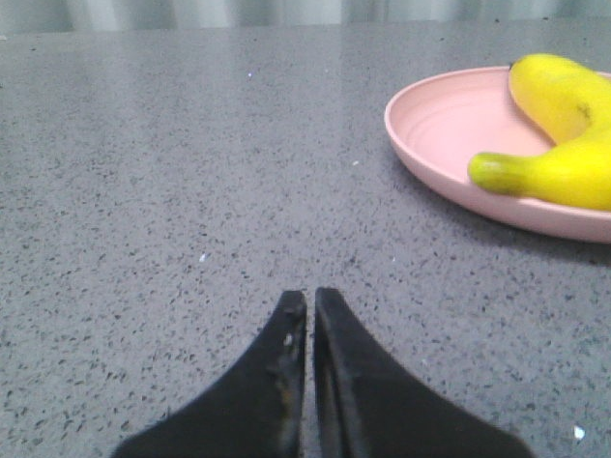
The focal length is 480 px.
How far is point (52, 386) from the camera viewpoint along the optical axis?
164 mm

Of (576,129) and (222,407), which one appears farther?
(576,129)

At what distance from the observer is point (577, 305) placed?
19.3 centimetres

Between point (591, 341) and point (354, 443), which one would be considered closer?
point (354, 443)

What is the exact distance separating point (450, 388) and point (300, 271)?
7.9 cm

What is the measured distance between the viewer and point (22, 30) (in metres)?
0.632

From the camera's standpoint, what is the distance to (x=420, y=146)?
0.299m

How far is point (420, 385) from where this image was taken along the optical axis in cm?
7.3

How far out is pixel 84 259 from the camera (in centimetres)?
22.0

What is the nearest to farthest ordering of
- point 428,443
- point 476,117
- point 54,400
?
point 428,443, point 54,400, point 476,117

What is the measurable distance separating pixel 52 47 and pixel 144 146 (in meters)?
0.310

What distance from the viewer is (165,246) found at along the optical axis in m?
0.227

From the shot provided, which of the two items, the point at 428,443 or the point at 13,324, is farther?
the point at 13,324

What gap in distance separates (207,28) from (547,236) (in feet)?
1.716

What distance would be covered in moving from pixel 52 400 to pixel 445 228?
0.180 metres

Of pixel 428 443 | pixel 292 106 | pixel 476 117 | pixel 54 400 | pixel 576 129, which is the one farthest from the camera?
pixel 292 106

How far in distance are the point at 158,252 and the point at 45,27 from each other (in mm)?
569

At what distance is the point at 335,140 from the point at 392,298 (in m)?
0.156

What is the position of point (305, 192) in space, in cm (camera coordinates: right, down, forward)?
(0.0, -2.0, 26.7)

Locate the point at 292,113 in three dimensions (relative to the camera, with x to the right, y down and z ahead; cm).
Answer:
(-1.0, -9.0, 36.7)

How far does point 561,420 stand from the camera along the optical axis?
0.500 feet

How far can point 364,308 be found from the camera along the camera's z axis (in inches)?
7.59

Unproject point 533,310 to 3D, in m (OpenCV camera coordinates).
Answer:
(0.090, 0.032, 0.191)
